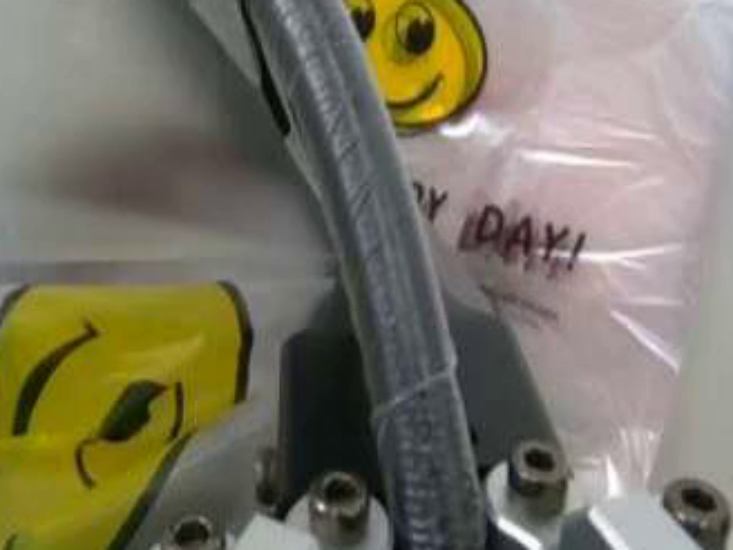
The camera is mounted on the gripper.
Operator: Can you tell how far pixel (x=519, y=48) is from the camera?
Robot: Roughly 33.9 centimetres.
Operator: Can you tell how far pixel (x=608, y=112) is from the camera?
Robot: Roughly 32.4 centimetres.
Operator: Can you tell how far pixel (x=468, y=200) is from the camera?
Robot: Roughly 36.3 centimetres.
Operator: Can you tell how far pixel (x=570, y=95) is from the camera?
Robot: Roughly 33.1 centimetres.
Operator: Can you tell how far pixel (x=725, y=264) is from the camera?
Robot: Roughly 37.0 centimetres.
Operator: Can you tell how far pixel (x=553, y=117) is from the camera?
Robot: Roughly 33.7 centimetres.
